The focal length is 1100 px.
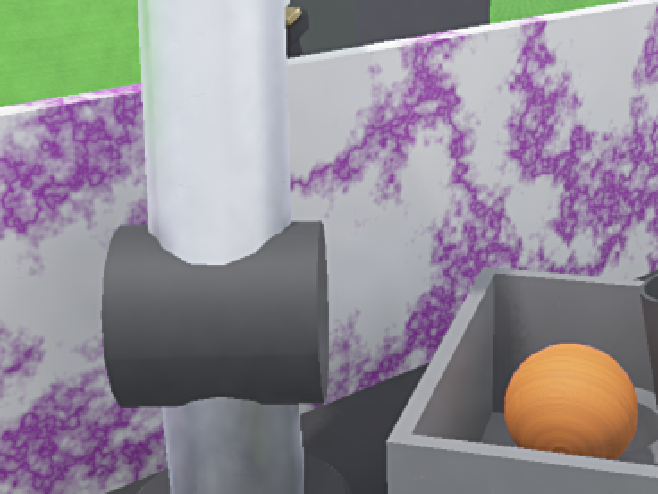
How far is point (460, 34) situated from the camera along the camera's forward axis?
34.11 inches

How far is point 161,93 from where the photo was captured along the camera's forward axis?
1.992 feet

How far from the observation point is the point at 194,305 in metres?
0.60

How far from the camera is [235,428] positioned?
2.081ft

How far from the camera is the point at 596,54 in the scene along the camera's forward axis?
96.6 cm

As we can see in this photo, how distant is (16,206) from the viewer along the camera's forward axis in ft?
2.24

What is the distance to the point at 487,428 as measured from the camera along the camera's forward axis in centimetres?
82.8

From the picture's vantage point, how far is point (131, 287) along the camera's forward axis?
0.61m
